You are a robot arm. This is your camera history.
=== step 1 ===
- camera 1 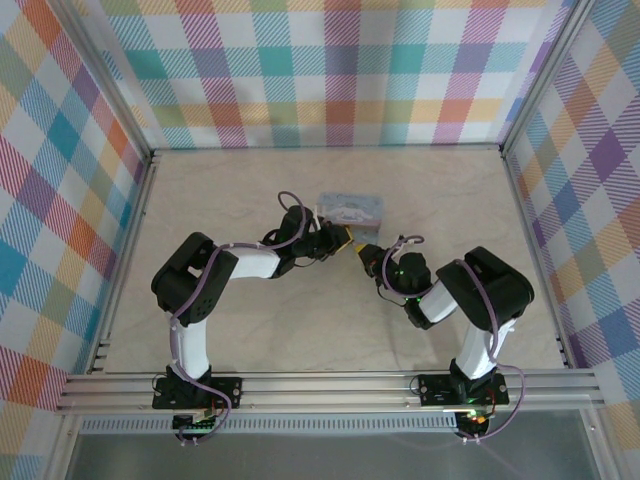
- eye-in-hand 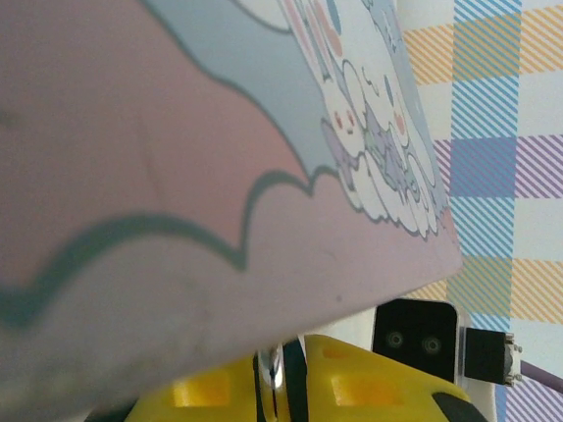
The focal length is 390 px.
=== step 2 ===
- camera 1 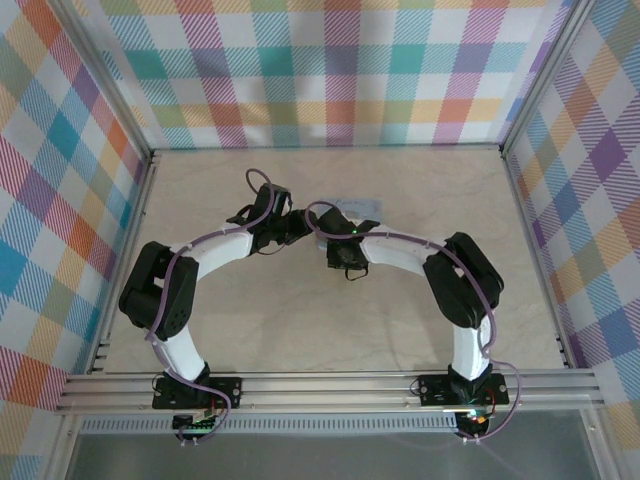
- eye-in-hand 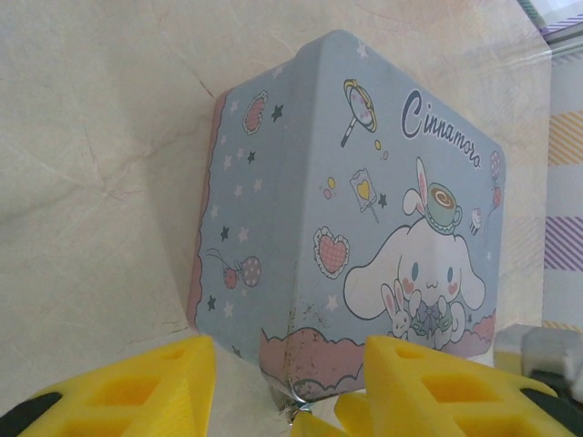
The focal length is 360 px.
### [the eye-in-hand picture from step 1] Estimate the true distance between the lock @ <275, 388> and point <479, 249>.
22.8 in

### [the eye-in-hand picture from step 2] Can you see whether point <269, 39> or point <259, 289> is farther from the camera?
Point <269, 39>

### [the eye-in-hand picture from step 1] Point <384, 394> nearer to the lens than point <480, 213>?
Yes

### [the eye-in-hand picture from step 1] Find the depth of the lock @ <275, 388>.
3.3 in

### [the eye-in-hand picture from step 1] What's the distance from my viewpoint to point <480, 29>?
22.2 in

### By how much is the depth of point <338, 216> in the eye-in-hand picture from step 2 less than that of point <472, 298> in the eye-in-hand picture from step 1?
18.2 in

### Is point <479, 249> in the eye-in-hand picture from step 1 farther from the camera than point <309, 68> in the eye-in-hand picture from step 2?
Yes

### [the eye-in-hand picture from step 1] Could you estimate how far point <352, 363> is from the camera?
2.9 in

